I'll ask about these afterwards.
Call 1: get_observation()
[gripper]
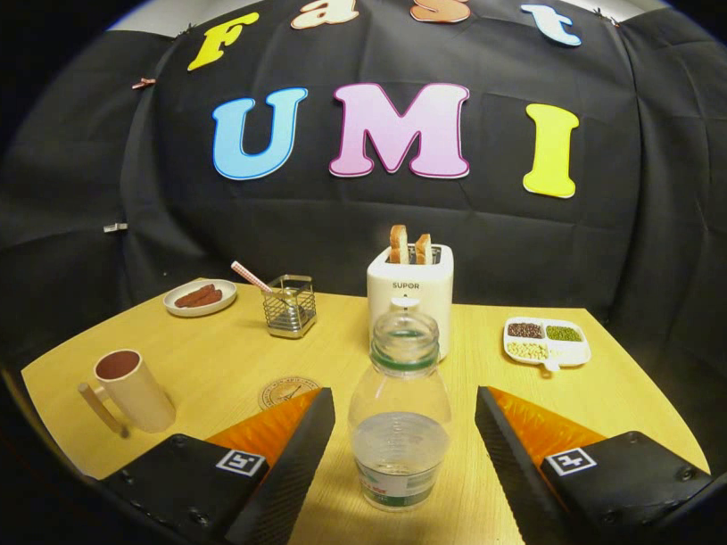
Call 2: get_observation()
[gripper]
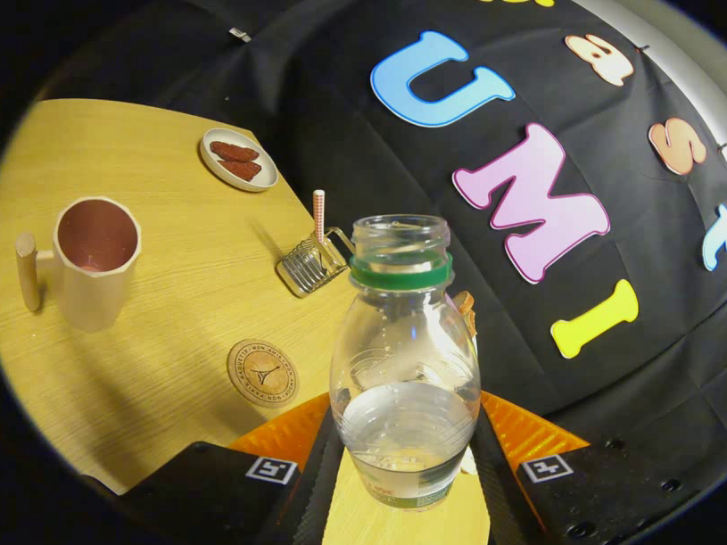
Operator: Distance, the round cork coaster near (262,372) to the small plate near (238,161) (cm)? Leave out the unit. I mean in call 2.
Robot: 50.7
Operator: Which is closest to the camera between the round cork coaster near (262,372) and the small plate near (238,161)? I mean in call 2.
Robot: round cork coaster
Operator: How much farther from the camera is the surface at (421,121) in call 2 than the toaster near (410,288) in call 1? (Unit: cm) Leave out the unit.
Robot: 21.4
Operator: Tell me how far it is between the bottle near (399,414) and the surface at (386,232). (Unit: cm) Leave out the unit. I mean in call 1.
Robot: 65.0
